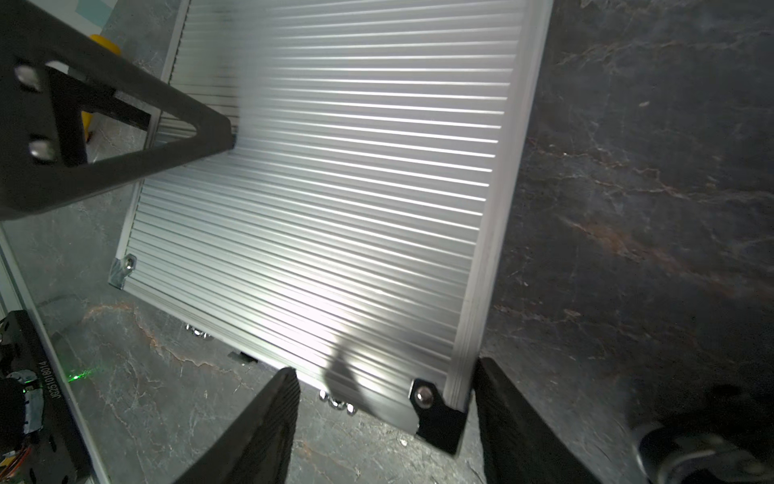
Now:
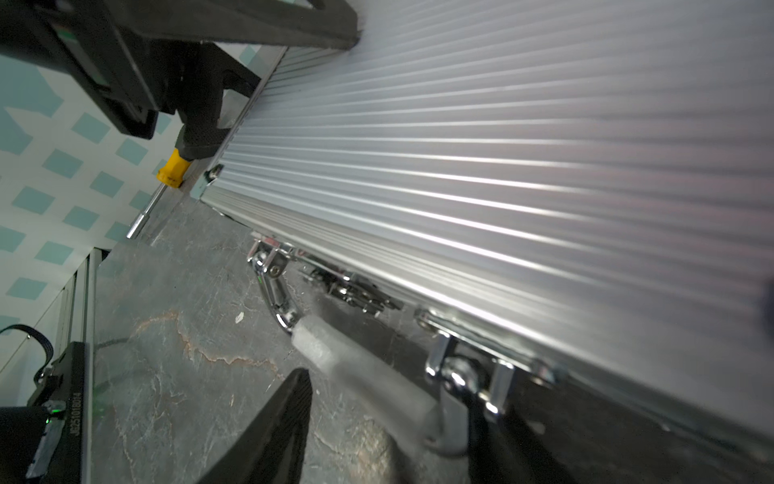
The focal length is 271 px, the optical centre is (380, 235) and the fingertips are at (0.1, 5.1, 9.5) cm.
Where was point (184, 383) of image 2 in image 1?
[159, 373]
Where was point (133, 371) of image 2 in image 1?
[100, 352]
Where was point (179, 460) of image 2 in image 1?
[170, 429]
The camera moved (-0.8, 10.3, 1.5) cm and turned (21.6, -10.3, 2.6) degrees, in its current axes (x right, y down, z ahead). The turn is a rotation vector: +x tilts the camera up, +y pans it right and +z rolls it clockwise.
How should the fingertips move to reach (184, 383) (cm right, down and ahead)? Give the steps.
In image 1: (159, 373)
Lens distortion: small
With the camera's turn undone = (159, 373) rotated by (-21.6, 10.3, -2.6) degrees = (187, 518)
Disparity in y = 518 - 383 = 135 px
Pixels from centre = 518 - 235 = 283 px
Depth = (focal length * move down - pixels from centre * move ahead) / disparity = (271 * 10.3 - 283 * 1.5) / 135 = (2791.3 - 424.5) / 135 = 2366.8 / 135 = 17.5 cm
Right of the camera: about -12.7 cm
Down from the camera: about 8.9 cm
From the fingertips = (right, down, depth) - fingertips = (-12.7, 8.9, 17.5) - (0.1, 5.1, 9.5) = (-12.8, 3.8, 8.0) cm
Would the fingertips close on that exact spot? no
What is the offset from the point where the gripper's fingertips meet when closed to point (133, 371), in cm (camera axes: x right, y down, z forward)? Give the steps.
In image 1: (100, 352)
Lens distortion: small
With the camera's turn undone = (100, 352) rotated by (-21.6, 10.3, -2.6) degrees = (138, 482)
Disparity in y = 482 - 371 = 111 px
Pixels from centre = 482 - 235 = 247 px
Depth = (focal length * move down - pixels from centre * move ahead) / disparity = (271 * 10.3 - 247 * 1.5) / 111 = (2791.3 - 370.5) / 111 = 2420.8 / 111 = 21.8 cm
Right of the camera: about -20.0 cm
Down from the camera: about 10.3 cm
From the fingertips = (right, down, depth) - fingertips = (-20.0, 10.3, 21.8) - (0.1, 5.1, 9.5) = (-20.1, 5.2, 12.3) cm
Would the fingertips close on that exact spot? no
